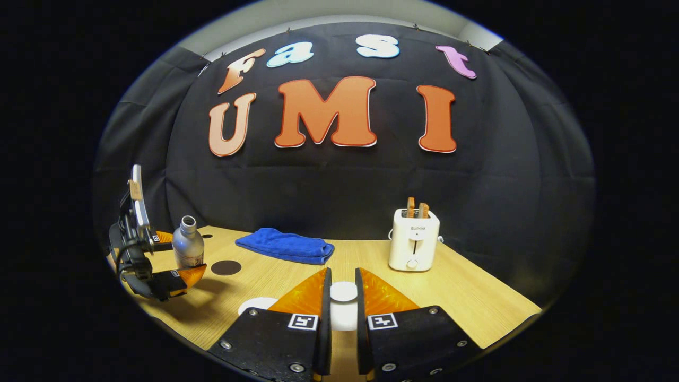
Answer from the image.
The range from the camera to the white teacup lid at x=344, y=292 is 0.109 m.
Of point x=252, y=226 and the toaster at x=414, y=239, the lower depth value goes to the toaster at x=414, y=239.
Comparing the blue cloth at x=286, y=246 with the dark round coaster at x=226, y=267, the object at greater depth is the blue cloth.
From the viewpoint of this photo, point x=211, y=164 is 0.687 m away.
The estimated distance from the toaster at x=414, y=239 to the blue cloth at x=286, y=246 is 0.433 m.
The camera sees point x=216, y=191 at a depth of 0.719 m.
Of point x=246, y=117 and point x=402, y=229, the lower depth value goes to point x=402, y=229.
